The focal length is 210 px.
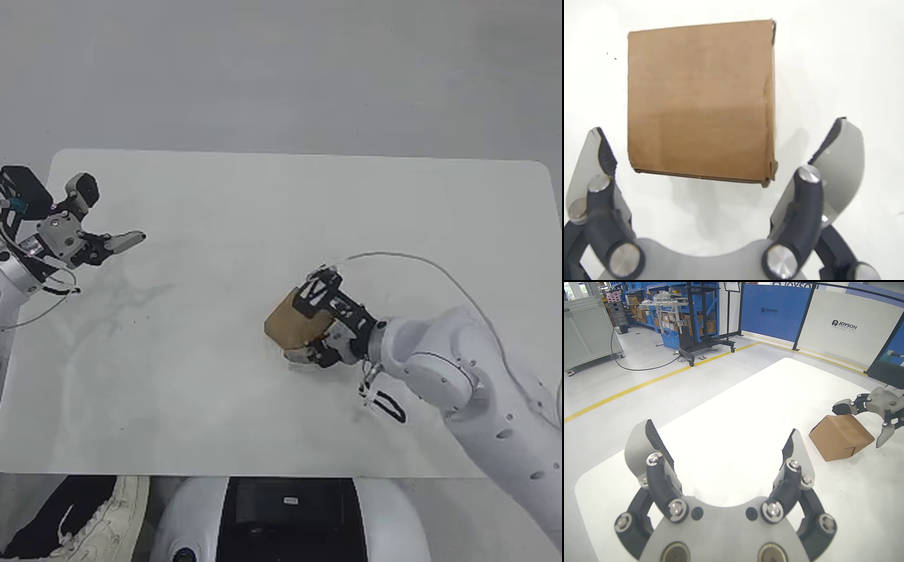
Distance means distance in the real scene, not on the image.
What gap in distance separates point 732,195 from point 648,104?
0.409 feet

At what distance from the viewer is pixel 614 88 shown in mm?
196

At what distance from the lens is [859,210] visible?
191mm

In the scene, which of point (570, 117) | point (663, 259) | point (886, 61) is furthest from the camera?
point (570, 117)

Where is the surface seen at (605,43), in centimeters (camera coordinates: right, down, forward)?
(-13.4, -10.0, 19.0)

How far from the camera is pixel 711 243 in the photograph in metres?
0.209

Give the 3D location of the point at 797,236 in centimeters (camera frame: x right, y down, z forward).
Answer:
(1.9, 3.0, 6.9)

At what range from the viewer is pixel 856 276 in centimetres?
7.1

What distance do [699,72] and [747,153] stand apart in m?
0.048

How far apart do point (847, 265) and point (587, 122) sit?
0.242 meters

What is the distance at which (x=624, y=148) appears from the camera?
20.4 cm

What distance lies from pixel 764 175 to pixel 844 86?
0.125m

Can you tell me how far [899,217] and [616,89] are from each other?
0.947ft

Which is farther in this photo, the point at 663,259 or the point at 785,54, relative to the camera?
the point at 785,54

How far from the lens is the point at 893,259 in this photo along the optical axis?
7.61 inches

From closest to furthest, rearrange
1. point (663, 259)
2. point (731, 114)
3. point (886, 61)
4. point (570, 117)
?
point (663, 259)
point (731, 114)
point (886, 61)
point (570, 117)

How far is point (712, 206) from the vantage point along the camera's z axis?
0.204 metres

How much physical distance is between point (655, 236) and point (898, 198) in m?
0.229

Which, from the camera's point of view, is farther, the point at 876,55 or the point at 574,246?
the point at 876,55

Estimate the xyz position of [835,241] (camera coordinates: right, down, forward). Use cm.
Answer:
(4.0, 4.0, 8.7)

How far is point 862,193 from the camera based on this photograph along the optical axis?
18.9 centimetres

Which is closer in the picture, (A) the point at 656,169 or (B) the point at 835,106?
(A) the point at 656,169

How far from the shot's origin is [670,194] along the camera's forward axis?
0.678 feet
